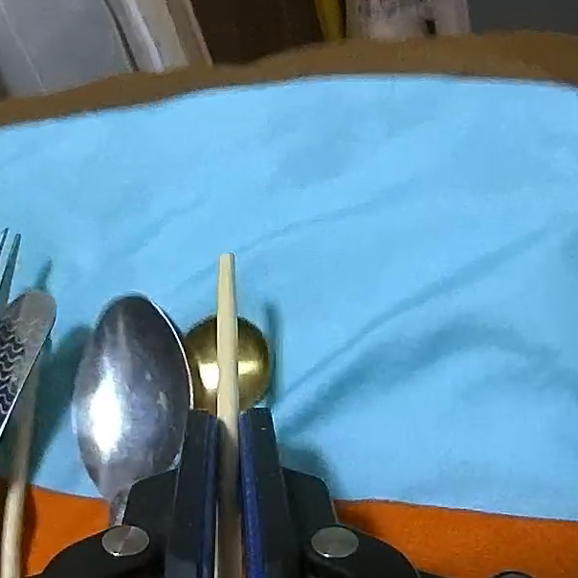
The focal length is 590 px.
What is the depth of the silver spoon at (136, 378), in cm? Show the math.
True span ~ 5.4 cm
Opposite edges: (100, 496), (159, 308)
Span in the image = sqrt((159 - 100)**2 + (496 - 308)**2) = 197 px
Distance from the camera = focal length * true span / span in the image = 590 * 5.4 / 197 = 16.2 cm
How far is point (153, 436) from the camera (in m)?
0.140
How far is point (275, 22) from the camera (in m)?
1.377
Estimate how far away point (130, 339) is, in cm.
15.8
